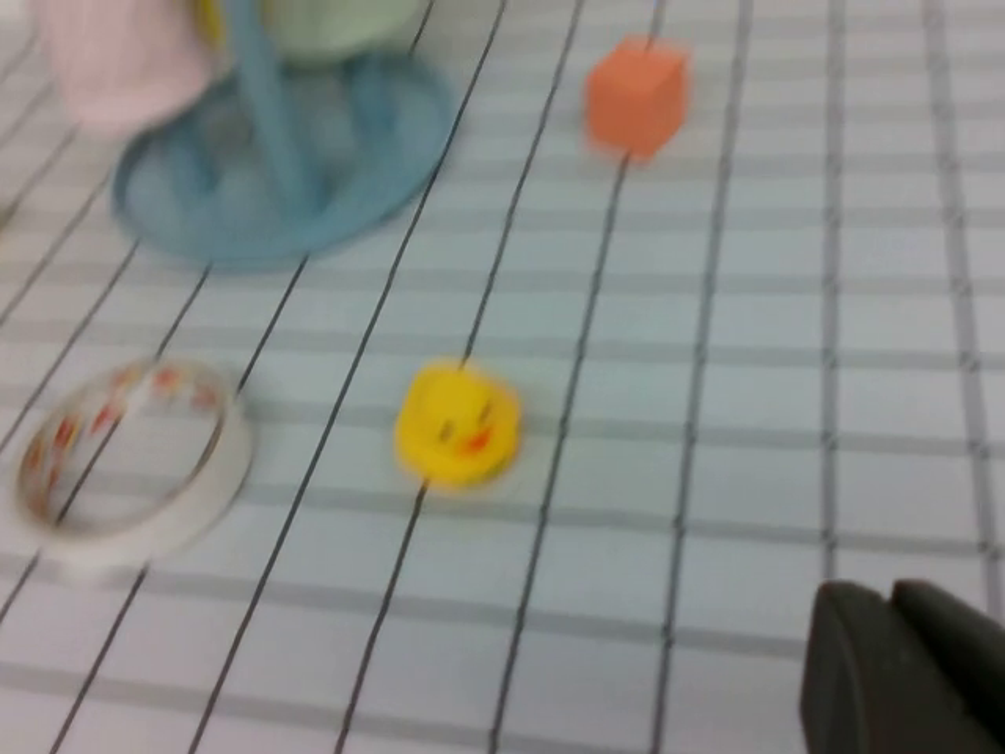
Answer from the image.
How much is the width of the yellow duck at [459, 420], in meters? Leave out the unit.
0.046
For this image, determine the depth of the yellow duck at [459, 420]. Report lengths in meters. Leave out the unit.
0.336
